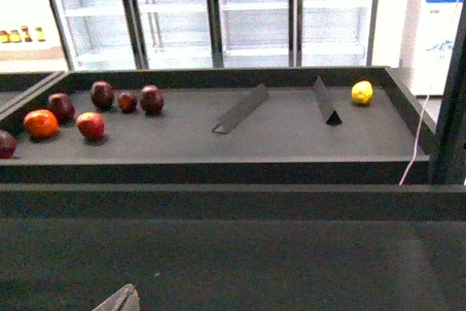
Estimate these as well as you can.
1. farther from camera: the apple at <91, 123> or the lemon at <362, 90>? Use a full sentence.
Of the apple at <91, 123> and the lemon at <362, 90>, the one farther from the camera is the lemon.
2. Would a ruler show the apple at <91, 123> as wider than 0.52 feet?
nope
